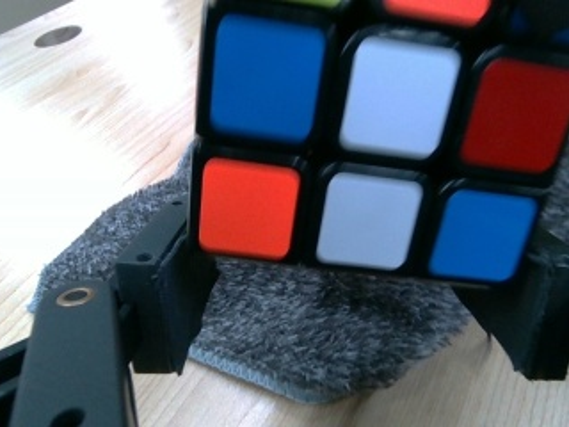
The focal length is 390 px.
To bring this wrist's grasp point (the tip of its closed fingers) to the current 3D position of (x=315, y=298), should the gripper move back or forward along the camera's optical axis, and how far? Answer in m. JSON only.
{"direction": "forward", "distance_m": 0.036}

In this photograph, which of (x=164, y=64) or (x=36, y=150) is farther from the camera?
(x=164, y=64)

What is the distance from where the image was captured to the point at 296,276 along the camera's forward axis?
0.155 meters

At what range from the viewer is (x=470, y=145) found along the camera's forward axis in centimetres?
6.0

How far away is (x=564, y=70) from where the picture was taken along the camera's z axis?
6.6cm

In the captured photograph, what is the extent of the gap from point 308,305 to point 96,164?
0.564ft

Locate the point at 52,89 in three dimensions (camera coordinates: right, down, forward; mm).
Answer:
(-193, -103, 324)

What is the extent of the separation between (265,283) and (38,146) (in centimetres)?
20.9

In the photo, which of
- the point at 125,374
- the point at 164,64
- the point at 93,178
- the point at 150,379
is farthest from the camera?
the point at 164,64

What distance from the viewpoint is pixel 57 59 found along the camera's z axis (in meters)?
0.364

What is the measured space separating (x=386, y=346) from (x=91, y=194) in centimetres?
18.3

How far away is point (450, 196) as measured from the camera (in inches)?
2.47

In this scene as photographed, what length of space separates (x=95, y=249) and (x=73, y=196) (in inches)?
2.98

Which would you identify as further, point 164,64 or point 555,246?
point 164,64

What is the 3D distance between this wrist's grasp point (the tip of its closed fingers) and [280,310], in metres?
0.052

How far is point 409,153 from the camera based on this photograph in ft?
0.202

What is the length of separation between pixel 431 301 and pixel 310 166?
9.1 cm

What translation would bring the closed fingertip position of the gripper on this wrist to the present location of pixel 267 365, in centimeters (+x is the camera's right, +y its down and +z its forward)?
(-1.8, 5.1, 2.4)

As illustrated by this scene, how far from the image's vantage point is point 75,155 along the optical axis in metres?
0.253

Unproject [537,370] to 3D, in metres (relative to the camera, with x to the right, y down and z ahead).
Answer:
(0.049, 0.030, 0.073)

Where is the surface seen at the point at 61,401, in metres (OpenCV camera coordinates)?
(-0.028, 0.023, 0.048)

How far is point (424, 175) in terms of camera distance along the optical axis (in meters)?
0.063

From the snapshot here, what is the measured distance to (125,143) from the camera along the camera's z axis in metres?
0.255

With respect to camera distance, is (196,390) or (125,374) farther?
(196,390)

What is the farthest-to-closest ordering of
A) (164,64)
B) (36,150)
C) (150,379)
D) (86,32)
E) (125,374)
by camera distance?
1. (86,32)
2. (164,64)
3. (36,150)
4. (150,379)
5. (125,374)

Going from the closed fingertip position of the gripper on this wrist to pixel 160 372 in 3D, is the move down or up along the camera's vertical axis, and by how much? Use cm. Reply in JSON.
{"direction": "down", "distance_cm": 3.0}

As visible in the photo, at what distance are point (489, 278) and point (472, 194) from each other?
0.056 feet
